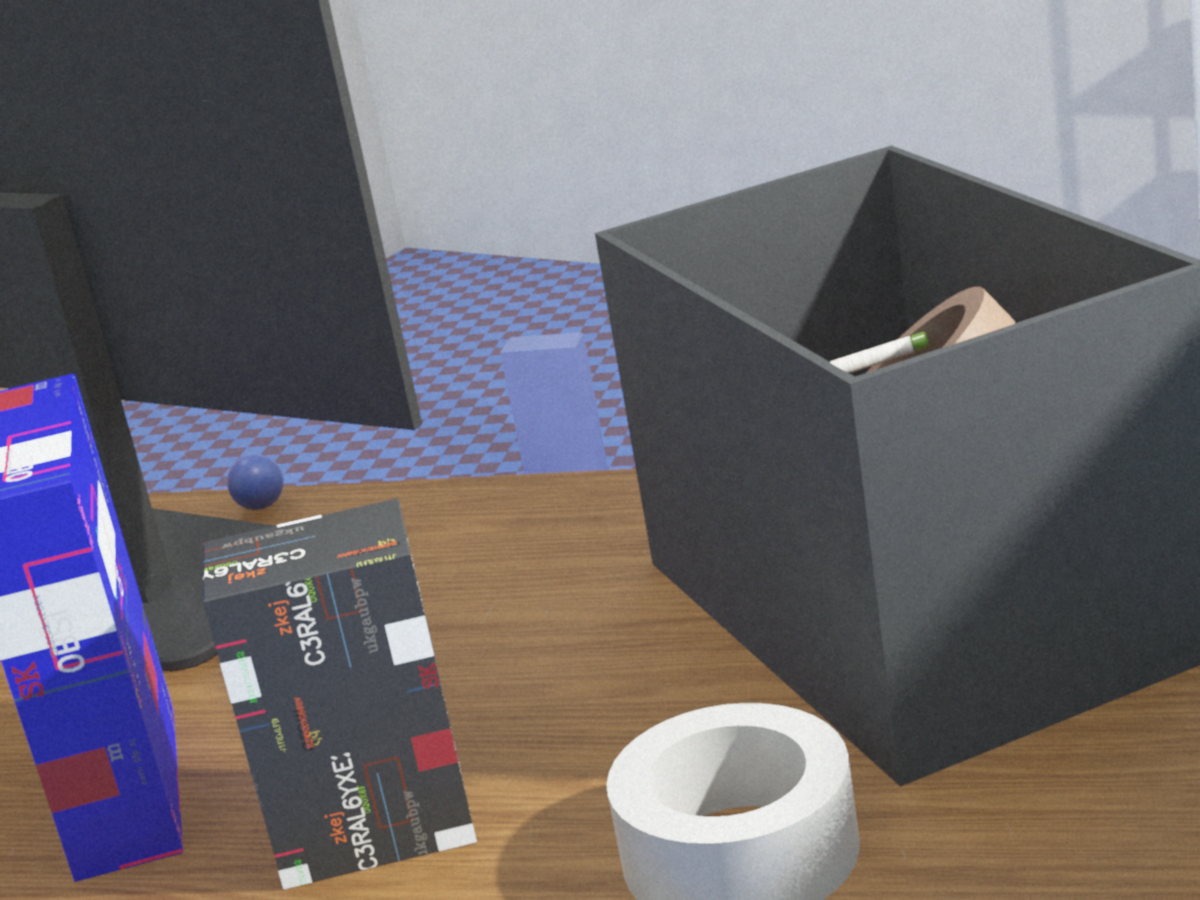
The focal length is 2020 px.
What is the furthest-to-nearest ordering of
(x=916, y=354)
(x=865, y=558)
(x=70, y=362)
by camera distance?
(x=70, y=362)
(x=916, y=354)
(x=865, y=558)

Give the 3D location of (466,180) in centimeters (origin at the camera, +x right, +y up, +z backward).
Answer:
(-30.7, 62.0, -465.1)

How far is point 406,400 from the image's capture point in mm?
1147

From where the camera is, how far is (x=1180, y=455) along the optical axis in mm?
1009

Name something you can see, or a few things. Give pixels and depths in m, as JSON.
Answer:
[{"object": "box", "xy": [336, 692], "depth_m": 0.976}]

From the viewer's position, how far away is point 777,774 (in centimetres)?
99.7

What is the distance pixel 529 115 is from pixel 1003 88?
45.21 inches

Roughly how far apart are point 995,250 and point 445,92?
3.540m

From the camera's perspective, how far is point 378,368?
114.7cm

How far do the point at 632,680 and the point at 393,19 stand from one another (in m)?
3.633

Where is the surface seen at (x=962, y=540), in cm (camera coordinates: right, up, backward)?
(17.4, -4.3, -97.2)

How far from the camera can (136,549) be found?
1.297 meters

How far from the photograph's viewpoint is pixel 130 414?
4.149 meters

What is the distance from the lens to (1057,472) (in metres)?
0.981

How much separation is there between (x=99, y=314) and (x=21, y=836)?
1.086 feet

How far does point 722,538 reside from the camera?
3.721 feet

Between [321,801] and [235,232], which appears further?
[235,232]

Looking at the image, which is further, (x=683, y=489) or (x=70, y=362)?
(x=70, y=362)
